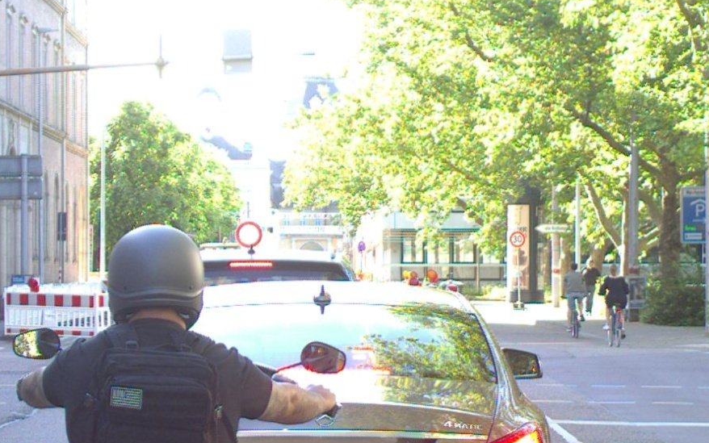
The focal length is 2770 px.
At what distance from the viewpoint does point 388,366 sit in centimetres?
1016

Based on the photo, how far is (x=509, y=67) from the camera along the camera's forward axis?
7935cm

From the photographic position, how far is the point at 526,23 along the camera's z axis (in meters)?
79.3

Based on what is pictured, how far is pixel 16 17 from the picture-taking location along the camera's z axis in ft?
242

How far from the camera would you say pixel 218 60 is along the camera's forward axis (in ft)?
178

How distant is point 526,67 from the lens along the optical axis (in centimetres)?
7478

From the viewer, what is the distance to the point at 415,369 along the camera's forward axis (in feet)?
35.5

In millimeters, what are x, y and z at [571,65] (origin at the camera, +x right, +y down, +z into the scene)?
(5678, -4048, 72574)

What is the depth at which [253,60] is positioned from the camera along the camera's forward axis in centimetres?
5428

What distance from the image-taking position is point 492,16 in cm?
7700

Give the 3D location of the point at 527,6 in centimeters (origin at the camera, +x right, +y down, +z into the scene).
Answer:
(454, -559, 7283)
